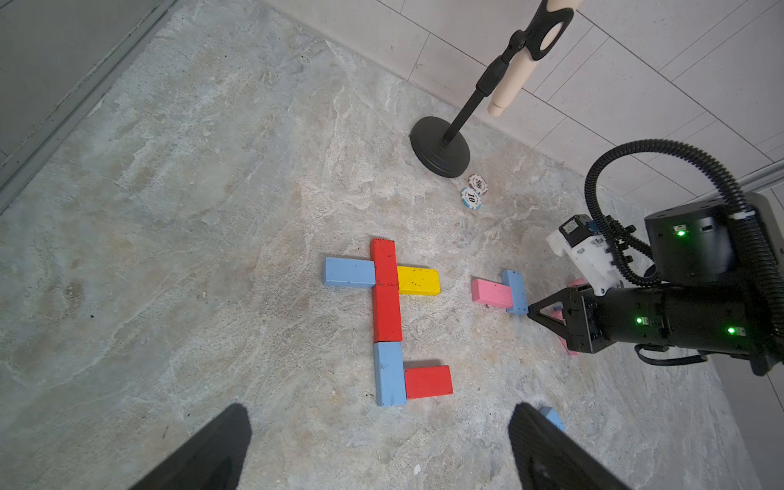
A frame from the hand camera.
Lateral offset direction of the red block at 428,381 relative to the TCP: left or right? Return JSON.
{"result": "right"}

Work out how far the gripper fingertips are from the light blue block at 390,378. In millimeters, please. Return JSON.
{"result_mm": 208}

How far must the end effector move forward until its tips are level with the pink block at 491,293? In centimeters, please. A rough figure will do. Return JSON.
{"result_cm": 26}

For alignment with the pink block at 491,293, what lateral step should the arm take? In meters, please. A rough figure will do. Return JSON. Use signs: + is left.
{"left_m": -0.16}

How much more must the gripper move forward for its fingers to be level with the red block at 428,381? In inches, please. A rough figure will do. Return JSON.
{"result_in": 6}

